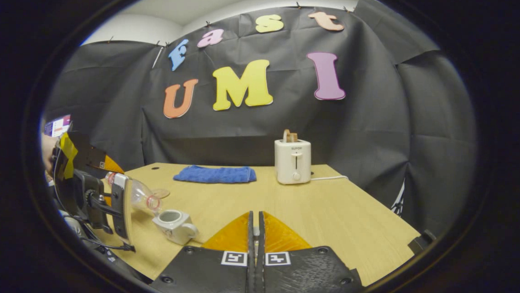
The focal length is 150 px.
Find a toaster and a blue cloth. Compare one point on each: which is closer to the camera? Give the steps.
Toaster: pixel (292, 161), depth ≈ 46.8 cm
Blue cloth: pixel (215, 174), depth ≈ 57.1 cm
Compare the depths: 46.8 < 57.1
Answer: toaster
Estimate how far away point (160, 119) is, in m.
0.870
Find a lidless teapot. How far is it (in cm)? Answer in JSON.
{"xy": [172, 224], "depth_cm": 16.3}
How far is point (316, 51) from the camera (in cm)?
53.9
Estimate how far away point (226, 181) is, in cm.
51.8
